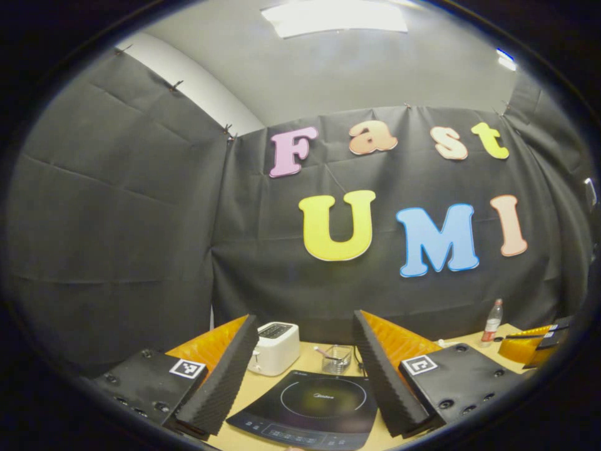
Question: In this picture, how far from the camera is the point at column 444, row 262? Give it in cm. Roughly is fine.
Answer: 66 cm

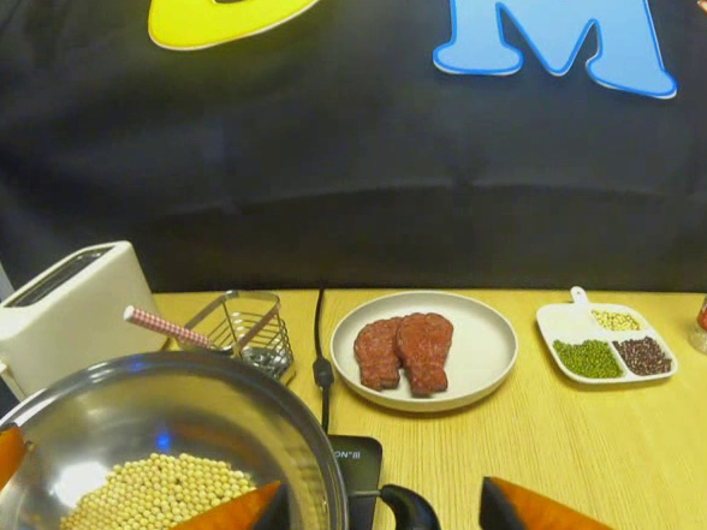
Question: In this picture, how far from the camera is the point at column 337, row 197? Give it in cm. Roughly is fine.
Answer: 52 cm

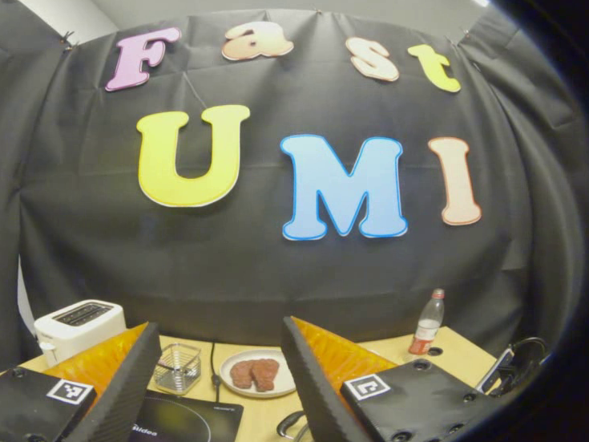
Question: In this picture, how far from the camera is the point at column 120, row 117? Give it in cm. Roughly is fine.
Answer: 64 cm

